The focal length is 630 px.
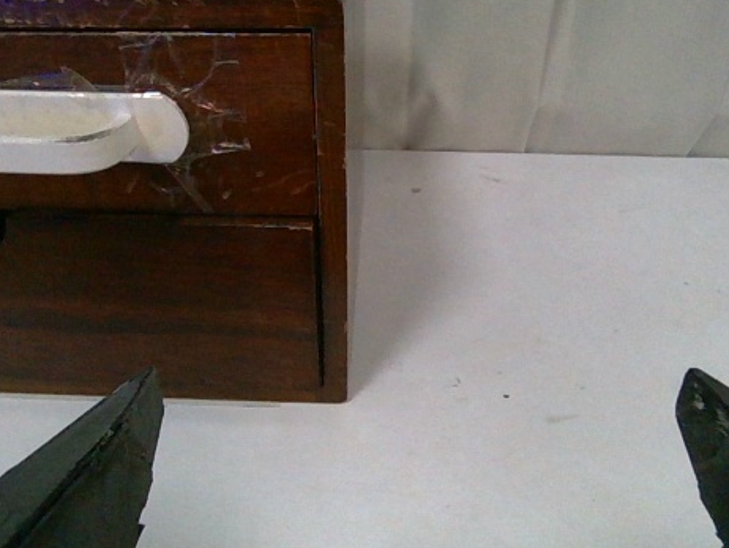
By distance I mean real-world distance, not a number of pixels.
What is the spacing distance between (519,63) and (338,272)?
1.224 ft

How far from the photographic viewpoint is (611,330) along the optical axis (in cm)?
41.5

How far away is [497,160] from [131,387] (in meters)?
0.58

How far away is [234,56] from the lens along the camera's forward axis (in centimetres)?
23.9

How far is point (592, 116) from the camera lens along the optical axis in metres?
0.61

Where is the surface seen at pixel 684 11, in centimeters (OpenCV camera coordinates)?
(28.1, -23.1, 54.1)

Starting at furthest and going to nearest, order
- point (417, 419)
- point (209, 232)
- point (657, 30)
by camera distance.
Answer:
point (657, 30) > point (417, 419) > point (209, 232)

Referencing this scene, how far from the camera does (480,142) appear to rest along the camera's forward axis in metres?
0.63

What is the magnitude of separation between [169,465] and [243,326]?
3.09 inches

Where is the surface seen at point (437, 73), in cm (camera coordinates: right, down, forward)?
(6.9, -18.9, 58.3)

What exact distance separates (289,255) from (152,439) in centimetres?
18.9

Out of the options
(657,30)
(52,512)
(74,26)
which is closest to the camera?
(52,512)

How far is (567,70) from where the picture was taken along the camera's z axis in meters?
0.58

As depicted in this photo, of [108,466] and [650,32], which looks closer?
[108,466]

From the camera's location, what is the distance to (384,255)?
48.5 cm

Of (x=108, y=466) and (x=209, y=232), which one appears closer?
(x=108, y=466)

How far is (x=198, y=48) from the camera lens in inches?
9.35

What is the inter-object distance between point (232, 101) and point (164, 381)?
0.537ft

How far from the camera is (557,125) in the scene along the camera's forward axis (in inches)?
24.19

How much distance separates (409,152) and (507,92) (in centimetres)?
11.4

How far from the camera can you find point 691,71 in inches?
22.69

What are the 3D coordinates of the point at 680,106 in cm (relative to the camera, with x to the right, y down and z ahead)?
(30.5, -16.2, 59.9)
